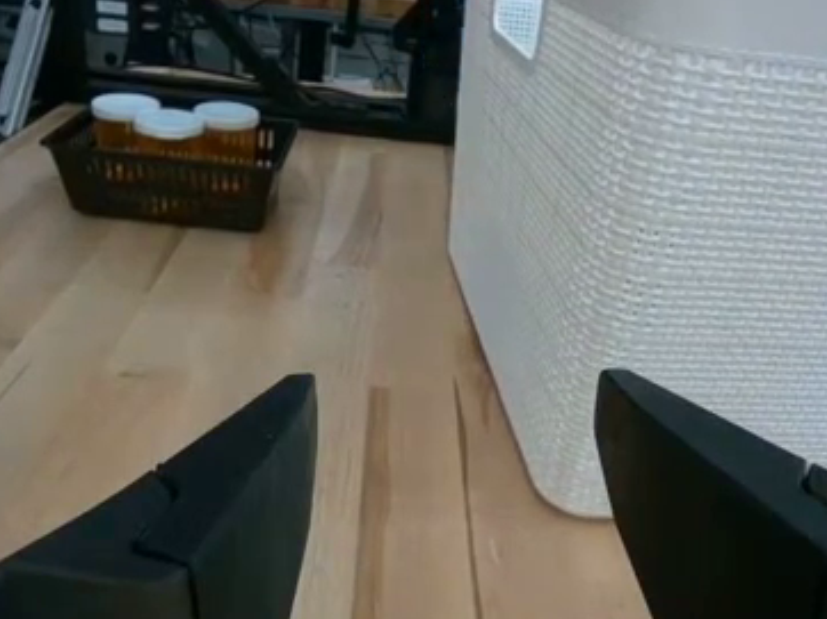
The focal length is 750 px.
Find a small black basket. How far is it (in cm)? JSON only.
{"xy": [124, 186], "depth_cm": 48.4}
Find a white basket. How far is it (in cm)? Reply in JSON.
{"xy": [796, 174], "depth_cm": 20.7}
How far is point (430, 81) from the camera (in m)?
0.72
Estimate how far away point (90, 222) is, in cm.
50.2
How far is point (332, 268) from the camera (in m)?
0.49
